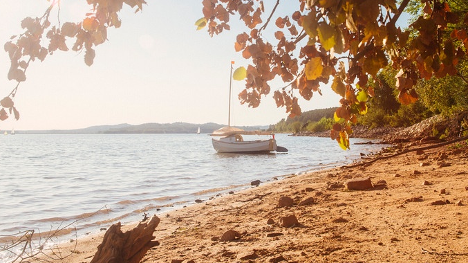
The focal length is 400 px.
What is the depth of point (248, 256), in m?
4.016
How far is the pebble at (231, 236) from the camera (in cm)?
524.2
